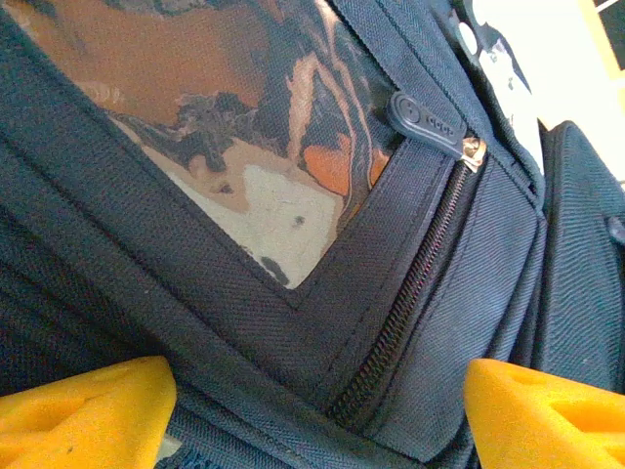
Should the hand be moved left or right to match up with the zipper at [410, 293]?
right
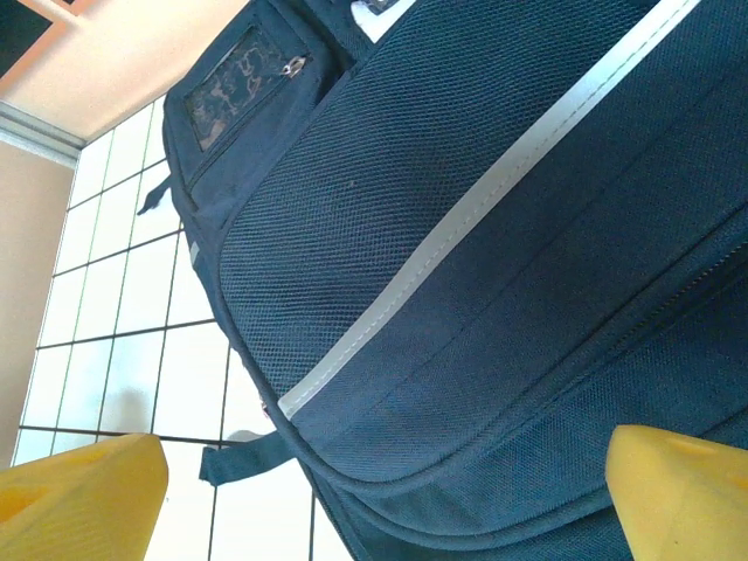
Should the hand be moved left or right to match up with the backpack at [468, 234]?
right
